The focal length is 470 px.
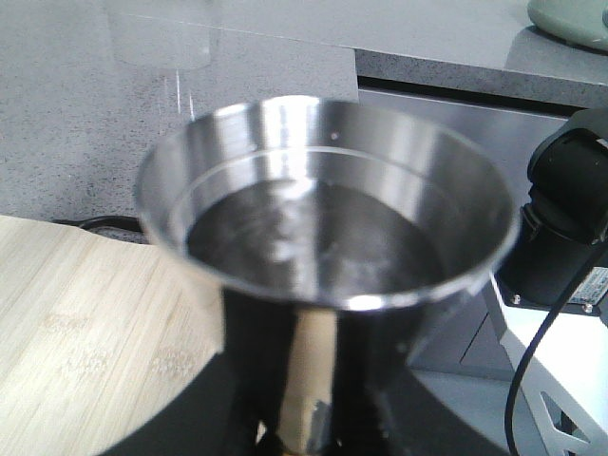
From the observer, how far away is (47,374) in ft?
0.713

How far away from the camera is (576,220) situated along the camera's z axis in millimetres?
385

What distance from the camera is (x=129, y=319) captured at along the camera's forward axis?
247mm

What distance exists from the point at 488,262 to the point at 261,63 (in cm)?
57.0

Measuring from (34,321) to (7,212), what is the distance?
0.402ft

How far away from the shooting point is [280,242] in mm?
122

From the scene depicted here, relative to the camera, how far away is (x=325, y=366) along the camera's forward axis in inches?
2.78

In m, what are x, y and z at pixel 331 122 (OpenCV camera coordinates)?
(0.007, -0.022, 0.120)

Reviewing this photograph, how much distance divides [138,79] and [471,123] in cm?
52.3

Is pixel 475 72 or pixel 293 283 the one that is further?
pixel 475 72

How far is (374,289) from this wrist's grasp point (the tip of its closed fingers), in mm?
22

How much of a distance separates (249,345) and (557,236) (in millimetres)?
395

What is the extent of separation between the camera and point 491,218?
9.8cm

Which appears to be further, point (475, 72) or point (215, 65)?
point (475, 72)

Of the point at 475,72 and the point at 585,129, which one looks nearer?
the point at 585,129

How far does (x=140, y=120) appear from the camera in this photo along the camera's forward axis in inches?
17.69

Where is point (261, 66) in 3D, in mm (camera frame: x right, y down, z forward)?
(-55, -184, 604)

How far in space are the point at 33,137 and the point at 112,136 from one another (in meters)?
0.062

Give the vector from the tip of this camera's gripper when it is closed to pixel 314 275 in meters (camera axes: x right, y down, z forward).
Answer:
(0.003, -0.016, 0.006)

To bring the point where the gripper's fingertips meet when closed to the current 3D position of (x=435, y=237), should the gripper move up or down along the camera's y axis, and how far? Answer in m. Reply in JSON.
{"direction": "up", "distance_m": 0.026}

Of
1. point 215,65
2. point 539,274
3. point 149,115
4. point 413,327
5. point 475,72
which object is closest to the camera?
point 413,327

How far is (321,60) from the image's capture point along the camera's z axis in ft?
2.144

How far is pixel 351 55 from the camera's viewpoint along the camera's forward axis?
0.684 meters

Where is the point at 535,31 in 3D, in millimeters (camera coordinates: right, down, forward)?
(456, -350, 934)

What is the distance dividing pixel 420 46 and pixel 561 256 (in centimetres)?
46.4

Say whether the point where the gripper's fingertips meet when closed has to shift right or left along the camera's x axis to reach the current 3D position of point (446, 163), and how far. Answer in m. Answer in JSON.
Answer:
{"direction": "right", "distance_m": 0.034}

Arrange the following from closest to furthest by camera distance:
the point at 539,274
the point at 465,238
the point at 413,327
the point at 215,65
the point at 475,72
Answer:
1. the point at 413,327
2. the point at 465,238
3. the point at 539,274
4. the point at 215,65
5. the point at 475,72
